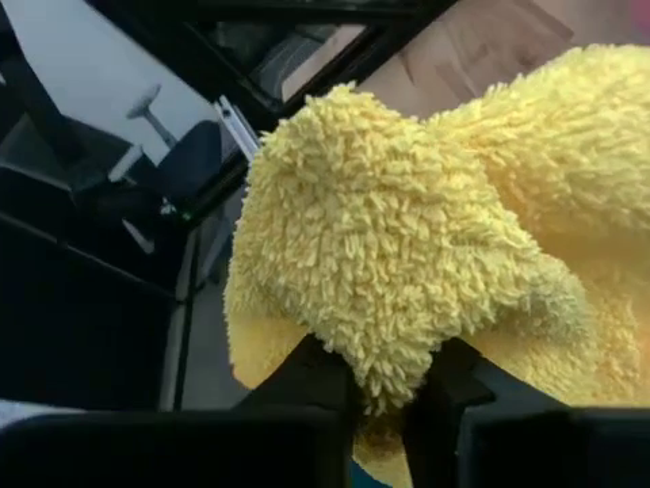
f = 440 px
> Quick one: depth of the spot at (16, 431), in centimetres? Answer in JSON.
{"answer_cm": 3.6}
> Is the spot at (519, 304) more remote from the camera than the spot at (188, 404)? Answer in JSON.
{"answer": false}
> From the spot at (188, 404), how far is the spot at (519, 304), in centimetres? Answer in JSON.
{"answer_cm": 219.5}
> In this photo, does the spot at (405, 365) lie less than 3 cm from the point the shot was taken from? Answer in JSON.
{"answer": false}
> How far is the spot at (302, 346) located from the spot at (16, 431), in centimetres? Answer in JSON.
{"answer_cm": 4.9}
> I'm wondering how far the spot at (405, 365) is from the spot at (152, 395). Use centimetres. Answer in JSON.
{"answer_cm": 235.3}
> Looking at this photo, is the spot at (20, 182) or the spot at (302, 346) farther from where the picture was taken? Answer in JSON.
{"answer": "spot at (20, 182)"}
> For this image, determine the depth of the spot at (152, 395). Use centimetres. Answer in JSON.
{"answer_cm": 214.9}
